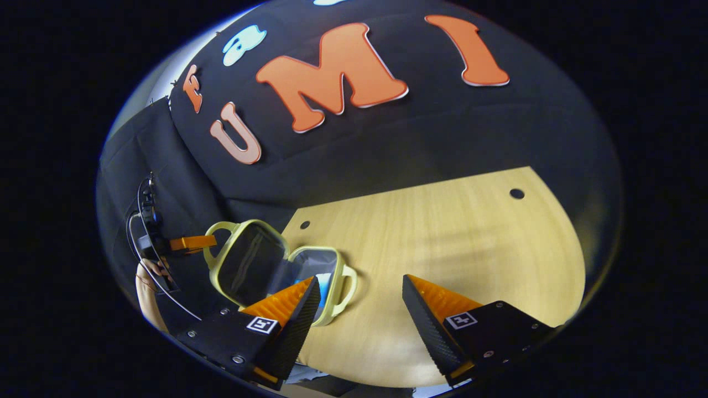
- the table seen at (442, 232) range from camera: 45.1 centimeters
- greater camera distance (the small yellow-green suitcase seen at (276, 271), pixel (435, 132)): the small yellow-green suitcase seen at (276, 271)
- Euclidean distance pixel (461, 251) to the table seen at (442, 232): 8.8 centimeters
